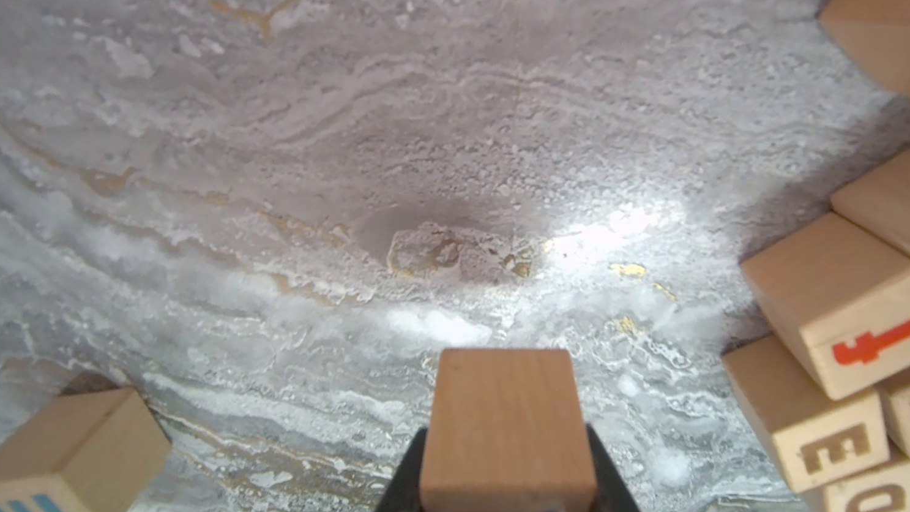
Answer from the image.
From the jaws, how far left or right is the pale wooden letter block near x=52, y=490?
Left by 5.0 inches
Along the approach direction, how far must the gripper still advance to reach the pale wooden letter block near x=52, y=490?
0.3 inches
